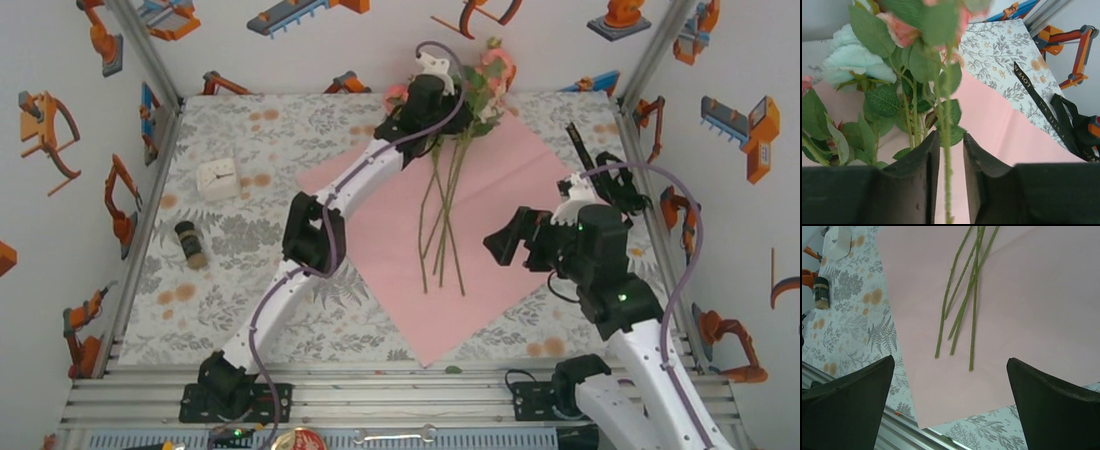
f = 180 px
Give me the range from the camera to the long narrow black ribbon at x=1037, y=96. In inches, please. No need to be exact.
Answer:
Around 16 inches.
Tell me how far it is between the long narrow black ribbon at x=1037, y=96 and point x=917, y=113. In inches, please. No need to be exact.
Answer:
roughly 12 inches
For point x=936, y=57 and point x=1007, y=127, whose distance to the camera is larger?
Answer:
I think point x=1007, y=127.
Compared with point x=939, y=187, is point x=917, y=113 farther from the camera?
Answer:
no
Of point x=833, y=58 and point x=827, y=168, which one is farther from the camera?
Answer:
The farther one is point x=833, y=58.
Depth to point x=883, y=102, please. In inches, please. No need to be exact.
Answer:
It's 7 inches away.
